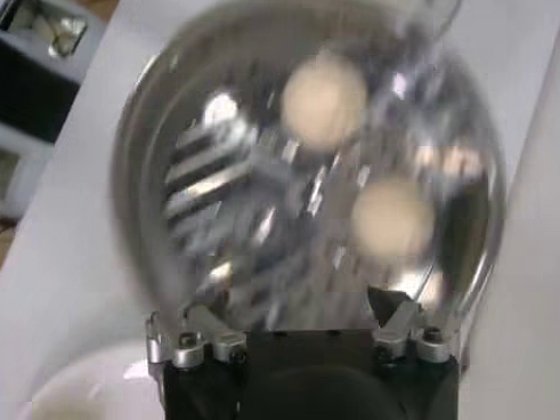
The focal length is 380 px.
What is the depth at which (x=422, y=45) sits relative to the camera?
0.30m

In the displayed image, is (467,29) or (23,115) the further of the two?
(23,115)

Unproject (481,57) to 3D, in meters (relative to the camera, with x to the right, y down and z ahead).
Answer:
(0.291, -0.219, 0.534)

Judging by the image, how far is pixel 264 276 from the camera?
0.34m

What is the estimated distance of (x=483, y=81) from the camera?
53.1cm

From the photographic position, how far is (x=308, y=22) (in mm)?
316

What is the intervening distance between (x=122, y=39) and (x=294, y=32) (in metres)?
0.27

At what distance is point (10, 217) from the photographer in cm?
95.1

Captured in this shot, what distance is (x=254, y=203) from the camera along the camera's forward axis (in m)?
0.34

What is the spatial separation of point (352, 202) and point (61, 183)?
352 millimetres

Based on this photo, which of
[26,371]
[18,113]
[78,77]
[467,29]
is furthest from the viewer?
[78,77]

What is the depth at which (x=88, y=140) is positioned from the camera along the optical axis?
0.47m

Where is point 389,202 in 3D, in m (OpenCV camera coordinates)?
(0.096, -0.006, 0.326)

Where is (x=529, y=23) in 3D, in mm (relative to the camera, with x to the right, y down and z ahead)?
(369, -275, 545)

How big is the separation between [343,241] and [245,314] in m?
0.11

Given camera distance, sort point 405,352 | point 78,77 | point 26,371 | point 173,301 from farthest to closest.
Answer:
point 78,77, point 26,371, point 173,301, point 405,352

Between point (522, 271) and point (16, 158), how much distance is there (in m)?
1.22

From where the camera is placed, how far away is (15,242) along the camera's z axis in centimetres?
44.9

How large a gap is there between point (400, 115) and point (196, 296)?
0.25 metres

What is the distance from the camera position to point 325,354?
147 millimetres

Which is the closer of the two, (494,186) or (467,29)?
(494,186)

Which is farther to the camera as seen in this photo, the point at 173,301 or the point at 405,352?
the point at 173,301

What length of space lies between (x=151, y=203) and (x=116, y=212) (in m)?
0.06
